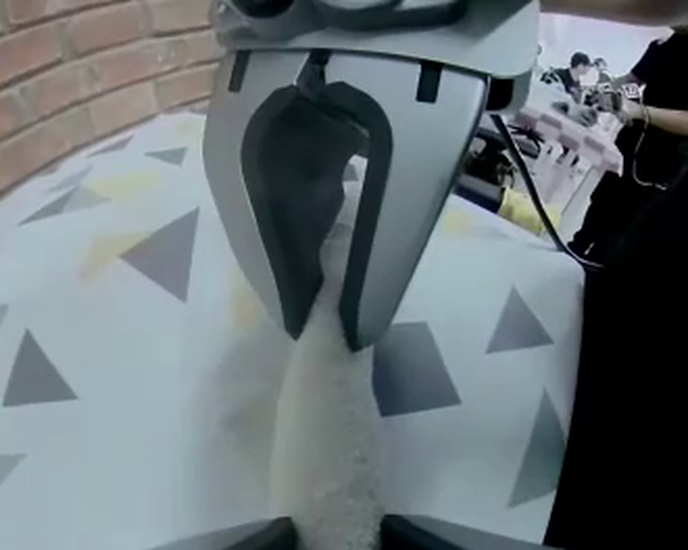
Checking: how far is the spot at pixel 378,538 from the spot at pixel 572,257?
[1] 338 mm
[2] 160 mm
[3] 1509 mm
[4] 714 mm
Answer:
[1] 338 mm
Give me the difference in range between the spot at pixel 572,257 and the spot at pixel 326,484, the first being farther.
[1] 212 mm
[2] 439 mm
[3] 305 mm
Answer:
[1] 212 mm
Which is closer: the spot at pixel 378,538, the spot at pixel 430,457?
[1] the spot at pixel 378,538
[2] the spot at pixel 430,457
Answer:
[1] the spot at pixel 378,538
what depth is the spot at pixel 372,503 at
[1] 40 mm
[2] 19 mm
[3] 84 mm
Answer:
[3] 84 mm
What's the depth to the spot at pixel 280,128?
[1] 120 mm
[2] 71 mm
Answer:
[1] 120 mm
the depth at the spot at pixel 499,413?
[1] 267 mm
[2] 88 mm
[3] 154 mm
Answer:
[3] 154 mm
